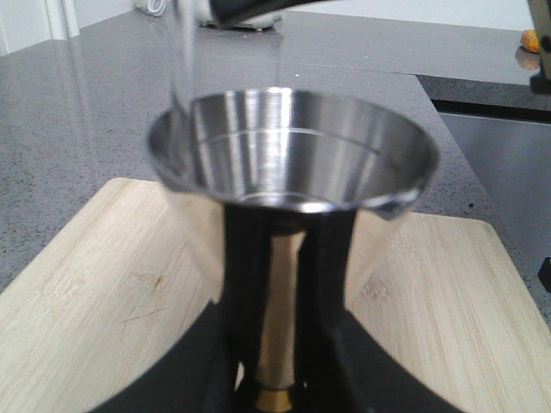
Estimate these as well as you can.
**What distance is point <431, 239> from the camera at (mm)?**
I'd say 279 millimetres.

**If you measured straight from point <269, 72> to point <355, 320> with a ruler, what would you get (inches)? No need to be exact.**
About 24 inches.

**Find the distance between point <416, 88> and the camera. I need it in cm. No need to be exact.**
It's roughly 64 centimetres from the lens.

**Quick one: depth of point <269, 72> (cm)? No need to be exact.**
Approximately 66 centimetres.

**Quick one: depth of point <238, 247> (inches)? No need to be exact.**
Somewhere near 3 inches.

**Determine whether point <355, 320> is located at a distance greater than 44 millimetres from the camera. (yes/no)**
yes

